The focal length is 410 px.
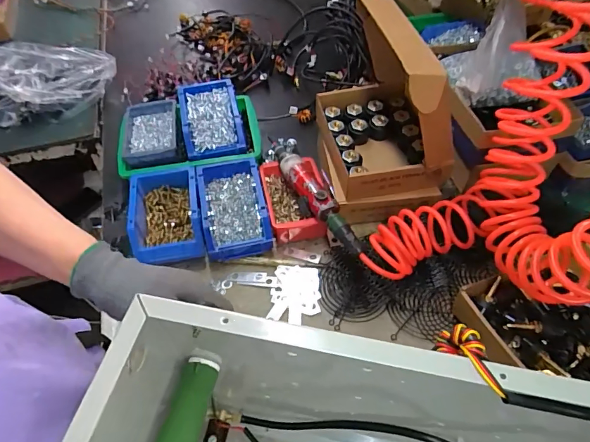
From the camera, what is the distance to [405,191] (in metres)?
0.662

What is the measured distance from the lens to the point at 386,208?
0.670 metres

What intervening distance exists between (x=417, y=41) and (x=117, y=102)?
0.693 metres

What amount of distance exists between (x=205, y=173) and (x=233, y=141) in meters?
0.073

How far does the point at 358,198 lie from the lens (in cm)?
65.1

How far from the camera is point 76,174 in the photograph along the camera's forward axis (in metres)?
1.156

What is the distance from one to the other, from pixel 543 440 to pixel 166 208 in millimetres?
598

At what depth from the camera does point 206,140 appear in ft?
2.321

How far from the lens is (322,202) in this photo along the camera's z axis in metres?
0.615

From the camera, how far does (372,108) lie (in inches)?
29.29

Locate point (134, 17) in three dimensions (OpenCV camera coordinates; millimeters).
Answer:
(-463, -586, 1183)

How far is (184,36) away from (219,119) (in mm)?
468

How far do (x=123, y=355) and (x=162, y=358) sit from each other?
0.105 meters

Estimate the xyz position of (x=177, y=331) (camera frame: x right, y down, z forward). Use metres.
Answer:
(-0.102, 0.096, 0.357)

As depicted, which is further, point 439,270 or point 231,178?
point 231,178

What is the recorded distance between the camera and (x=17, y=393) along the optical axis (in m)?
0.237

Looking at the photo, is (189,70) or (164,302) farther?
(189,70)

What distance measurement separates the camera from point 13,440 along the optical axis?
221 millimetres

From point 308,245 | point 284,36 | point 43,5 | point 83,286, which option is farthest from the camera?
point 43,5

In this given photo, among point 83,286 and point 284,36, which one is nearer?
point 83,286

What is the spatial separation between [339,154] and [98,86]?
1.771 ft

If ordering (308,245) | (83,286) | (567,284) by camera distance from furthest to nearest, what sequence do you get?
(308,245), (567,284), (83,286)

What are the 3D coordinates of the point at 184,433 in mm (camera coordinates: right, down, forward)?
(-84, 162, 315)
